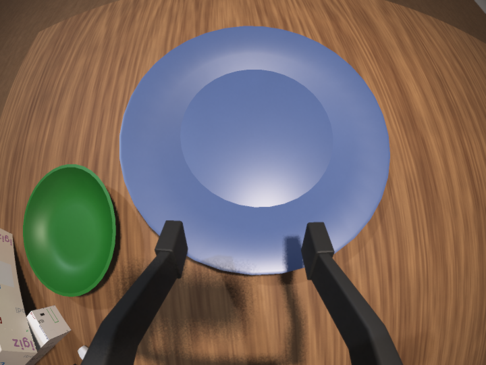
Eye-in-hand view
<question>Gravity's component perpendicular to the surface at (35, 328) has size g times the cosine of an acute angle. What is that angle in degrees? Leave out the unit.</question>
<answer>0</answer>
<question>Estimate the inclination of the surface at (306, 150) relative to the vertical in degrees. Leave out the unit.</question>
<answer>90</answer>
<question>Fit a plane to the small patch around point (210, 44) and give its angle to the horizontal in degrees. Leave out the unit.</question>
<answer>21</answer>
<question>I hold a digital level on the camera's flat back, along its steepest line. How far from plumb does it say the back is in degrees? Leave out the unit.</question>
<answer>75</answer>
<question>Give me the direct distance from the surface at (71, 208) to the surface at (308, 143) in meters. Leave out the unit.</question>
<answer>0.23</answer>
